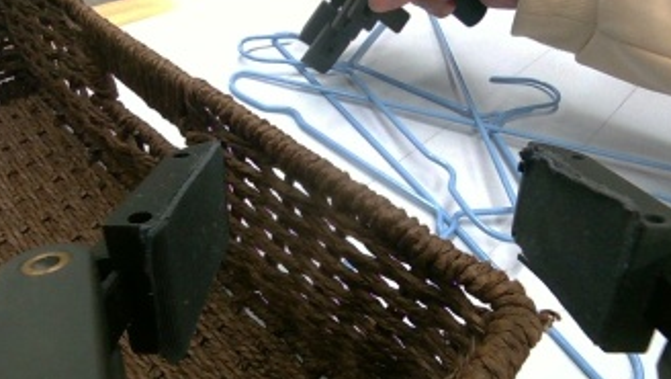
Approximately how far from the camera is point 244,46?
0.42 m

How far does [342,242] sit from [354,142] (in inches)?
7.88

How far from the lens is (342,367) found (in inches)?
7.53

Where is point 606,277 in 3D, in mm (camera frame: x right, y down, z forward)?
(51, 16, 81)

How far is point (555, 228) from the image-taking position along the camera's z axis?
0.10 metres

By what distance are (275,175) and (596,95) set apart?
0.38m

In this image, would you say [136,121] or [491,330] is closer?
[491,330]

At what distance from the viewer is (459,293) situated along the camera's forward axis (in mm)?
120

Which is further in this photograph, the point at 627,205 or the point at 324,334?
the point at 324,334

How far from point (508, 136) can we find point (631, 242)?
0.30m

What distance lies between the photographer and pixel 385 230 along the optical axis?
12.9 cm

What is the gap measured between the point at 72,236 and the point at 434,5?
0.30 metres

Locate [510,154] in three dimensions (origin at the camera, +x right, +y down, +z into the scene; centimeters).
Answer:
(13.6, -2.7, 34.4)

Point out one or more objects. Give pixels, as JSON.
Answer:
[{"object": "hangers", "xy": [481, 119]}]

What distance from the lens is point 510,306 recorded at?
0.11 m

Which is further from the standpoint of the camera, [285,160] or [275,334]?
[275,334]

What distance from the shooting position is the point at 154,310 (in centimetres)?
7.8

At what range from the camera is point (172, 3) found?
0.52m
